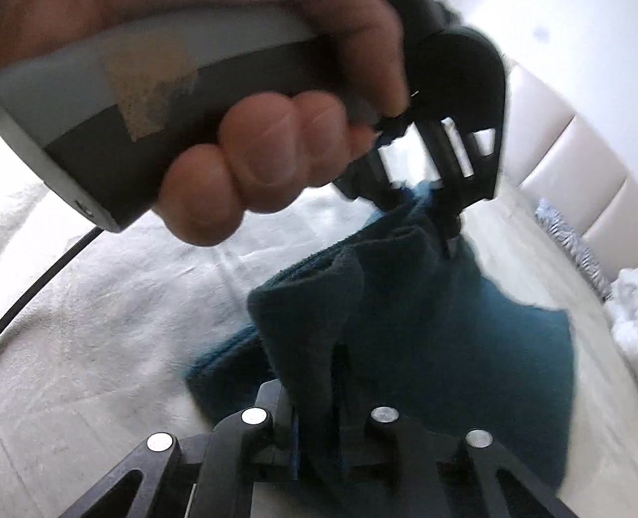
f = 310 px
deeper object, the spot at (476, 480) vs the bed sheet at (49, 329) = the bed sheet at (49, 329)
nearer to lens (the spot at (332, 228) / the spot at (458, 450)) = the spot at (458, 450)
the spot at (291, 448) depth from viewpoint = 6.6cm
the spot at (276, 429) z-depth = 7.1cm
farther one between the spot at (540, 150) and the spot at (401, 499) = the spot at (540, 150)
